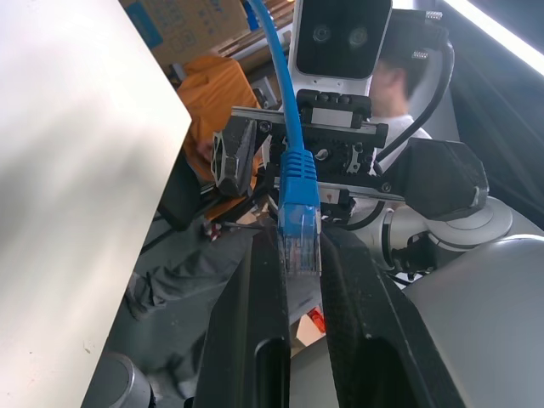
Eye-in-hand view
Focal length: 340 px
Query: Work out how far pixel (290, 130) is from pixel (86, 364). Use cm. A rough figure will do. Return JSON.
Result: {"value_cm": 23}
Query: Is pixel (73, 352) nearer to the point the photo was taken from than pixel (144, 154)? Return JSON.
Result: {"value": true}
Query: camera to pixel (30, 265) distance pls
Use cm. A rough figure will do. Return JSON.
Result: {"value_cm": 23}
Query: Please report the distance between the lens and pixel (86, 364). Use cm. A rough figure will do. Return JSON.
Result: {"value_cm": 24}
